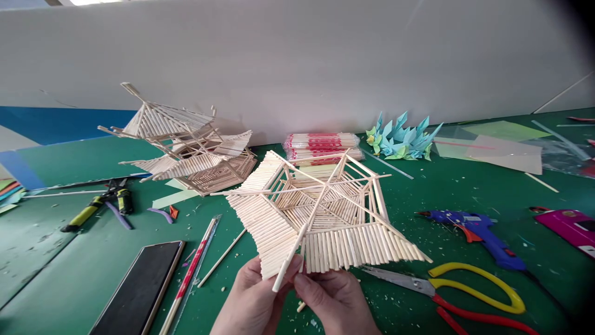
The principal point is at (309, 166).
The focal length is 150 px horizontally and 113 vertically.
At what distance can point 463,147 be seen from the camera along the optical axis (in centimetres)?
47.0

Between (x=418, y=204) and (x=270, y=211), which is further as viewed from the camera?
(x=418, y=204)

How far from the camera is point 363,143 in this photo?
1.699 feet

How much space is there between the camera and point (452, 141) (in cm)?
50.3

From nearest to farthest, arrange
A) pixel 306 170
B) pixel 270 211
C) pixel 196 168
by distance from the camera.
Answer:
pixel 270 211 → pixel 196 168 → pixel 306 170

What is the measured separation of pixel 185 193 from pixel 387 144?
0.60 meters

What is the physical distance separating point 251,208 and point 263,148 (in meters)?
0.37

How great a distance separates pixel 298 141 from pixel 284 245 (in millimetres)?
363

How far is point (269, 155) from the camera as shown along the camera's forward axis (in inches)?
12.24

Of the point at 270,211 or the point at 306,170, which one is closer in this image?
the point at 270,211

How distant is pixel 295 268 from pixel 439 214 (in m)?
0.29

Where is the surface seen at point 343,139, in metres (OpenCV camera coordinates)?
(0.105, -0.109, 0.451)

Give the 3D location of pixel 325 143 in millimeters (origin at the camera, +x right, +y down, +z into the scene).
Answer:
(48, -89, 438)

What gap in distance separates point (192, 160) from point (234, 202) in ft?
0.63

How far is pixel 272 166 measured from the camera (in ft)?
0.95

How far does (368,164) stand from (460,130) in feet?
1.44

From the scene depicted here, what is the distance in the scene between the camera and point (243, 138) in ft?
1.26

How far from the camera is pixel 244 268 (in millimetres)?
159

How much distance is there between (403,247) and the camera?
0.16m

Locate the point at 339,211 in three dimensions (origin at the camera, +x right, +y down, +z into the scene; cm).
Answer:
(6.6, 12.9, 31.5)

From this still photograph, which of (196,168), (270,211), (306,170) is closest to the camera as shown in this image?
(270,211)

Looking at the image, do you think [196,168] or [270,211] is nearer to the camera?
[270,211]

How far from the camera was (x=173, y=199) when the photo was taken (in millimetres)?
377
